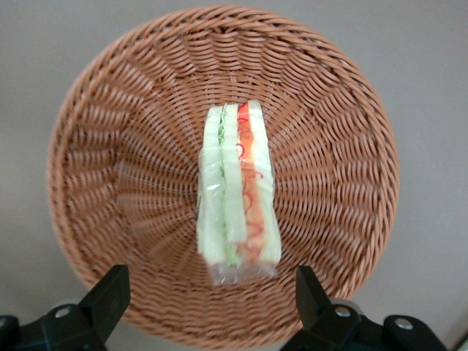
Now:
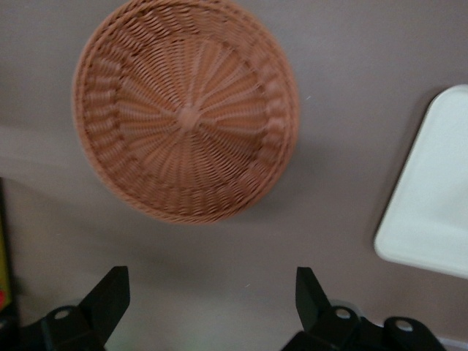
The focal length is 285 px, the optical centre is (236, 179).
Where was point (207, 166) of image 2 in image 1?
hidden
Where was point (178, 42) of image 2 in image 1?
[246, 84]
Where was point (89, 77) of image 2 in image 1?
[103, 85]
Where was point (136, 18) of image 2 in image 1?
[208, 33]
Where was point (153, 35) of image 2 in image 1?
[218, 63]
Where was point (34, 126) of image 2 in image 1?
out of view
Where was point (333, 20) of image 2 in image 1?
[449, 132]
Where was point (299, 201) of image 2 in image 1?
hidden
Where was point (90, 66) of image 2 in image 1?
[111, 71]
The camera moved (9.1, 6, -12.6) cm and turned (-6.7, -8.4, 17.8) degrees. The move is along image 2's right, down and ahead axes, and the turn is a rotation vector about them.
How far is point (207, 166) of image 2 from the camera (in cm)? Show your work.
In image 1: hidden, so can't triangulate
Depth ≈ 42.0 cm
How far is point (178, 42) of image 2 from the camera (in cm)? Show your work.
In image 1: (246, 84)
Lens distortion: small
Without the rotation = (246, 84) rotated by (6.7, 8.4, -17.8) degrees = (252, 40)
Disparity in x = 252 - 178 = 74 px
Pixels from centre = 252 - 236 = 16 px
Depth = (focal length × move right - pixels from centre × move ahead) / disparity = (285 × 9.1 - 16 × (-12.6)) / 74 = (2593.5 - (-201.6)) / 74 = 2795.1 / 74 = 37.8 cm
